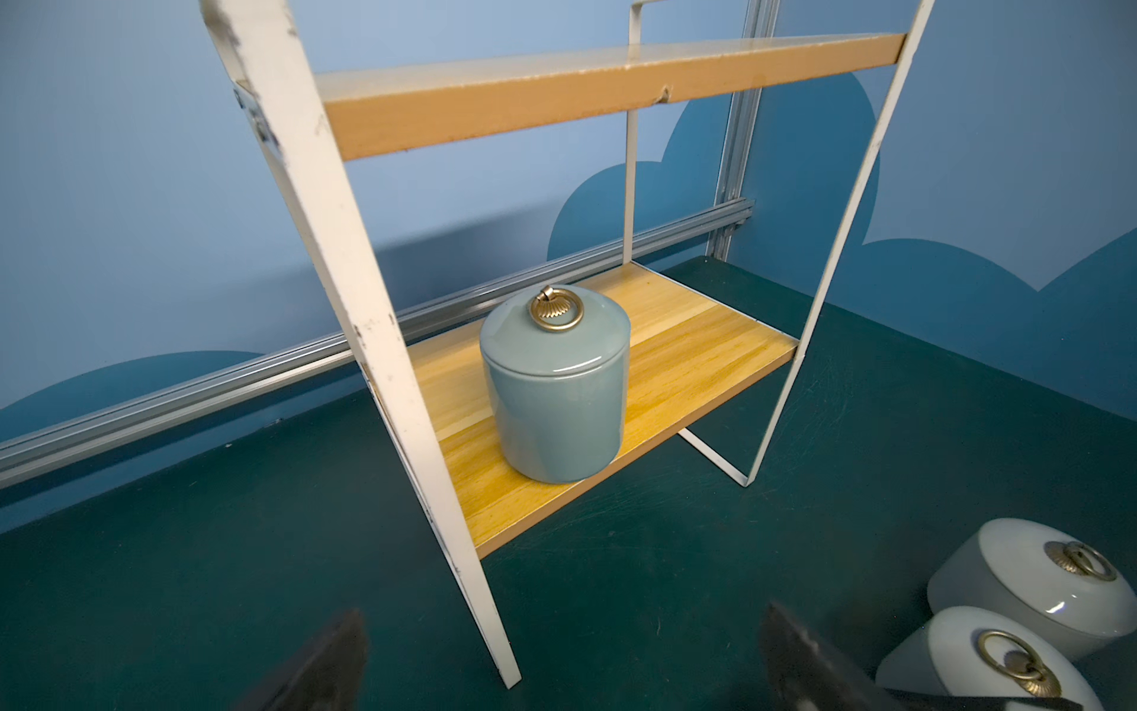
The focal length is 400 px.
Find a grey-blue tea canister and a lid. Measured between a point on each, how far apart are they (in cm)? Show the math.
Grey-blue tea canister: at (558, 334), depth ≈ 17.4 cm
Lid: at (527, 349), depth ≈ 17.4 cm
Offset across the image ≈ 1.5 cm
Depth offset = 17.4 − 17.4 = 0.0 cm
Distance = √(offset across the image² + depth offset²) = √(1.5² + 0.0²) = 1.5 cm
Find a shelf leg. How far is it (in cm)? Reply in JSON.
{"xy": [250, 25], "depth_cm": 7.2}
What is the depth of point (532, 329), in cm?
17.8
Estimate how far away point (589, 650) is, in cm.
30.0
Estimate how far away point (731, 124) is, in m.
0.721
